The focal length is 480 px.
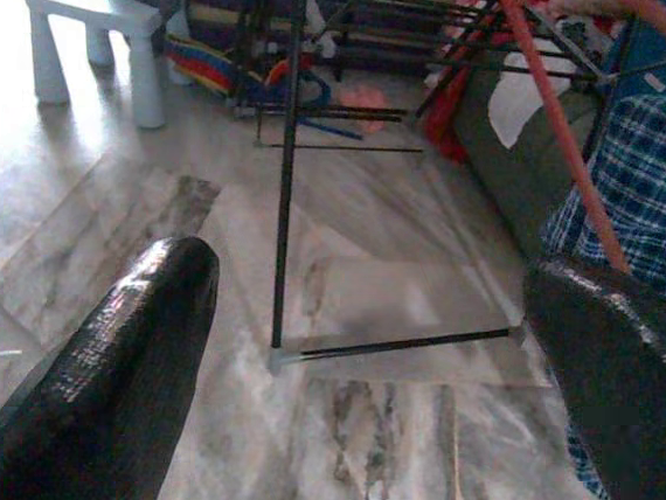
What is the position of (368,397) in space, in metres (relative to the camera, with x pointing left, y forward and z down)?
(-0.064, 0.861, 0.265)

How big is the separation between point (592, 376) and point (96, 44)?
4.673 ft

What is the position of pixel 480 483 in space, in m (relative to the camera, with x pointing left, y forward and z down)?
(-0.252, 0.815, 0.398)

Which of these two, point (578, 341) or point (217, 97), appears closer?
point (578, 341)

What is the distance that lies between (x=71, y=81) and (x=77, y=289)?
2.009 ft

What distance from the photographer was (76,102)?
1.141 m

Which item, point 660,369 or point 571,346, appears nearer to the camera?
point 660,369

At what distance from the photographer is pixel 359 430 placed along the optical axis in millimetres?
822

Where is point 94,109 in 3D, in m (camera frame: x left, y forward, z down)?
(0.570, 1.139, -0.336)

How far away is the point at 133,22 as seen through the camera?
3.210 ft

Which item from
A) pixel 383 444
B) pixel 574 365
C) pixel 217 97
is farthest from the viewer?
pixel 217 97

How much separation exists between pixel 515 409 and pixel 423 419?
0.198m

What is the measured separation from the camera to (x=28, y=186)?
96.7 cm

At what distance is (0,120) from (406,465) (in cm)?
109.6

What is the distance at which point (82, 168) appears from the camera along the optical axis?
1.025 meters

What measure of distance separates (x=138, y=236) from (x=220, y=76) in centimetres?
43.7

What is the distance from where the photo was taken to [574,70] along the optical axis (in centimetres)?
94.7

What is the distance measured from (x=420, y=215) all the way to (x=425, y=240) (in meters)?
0.076

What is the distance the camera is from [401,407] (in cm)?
86.6

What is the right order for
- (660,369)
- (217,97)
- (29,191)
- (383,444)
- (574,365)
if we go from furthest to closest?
1. (217,97)
2. (29,191)
3. (383,444)
4. (574,365)
5. (660,369)

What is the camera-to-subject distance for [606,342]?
0.076 metres

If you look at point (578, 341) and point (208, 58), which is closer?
point (578, 341)

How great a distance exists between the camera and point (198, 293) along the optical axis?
8.7 centimetres
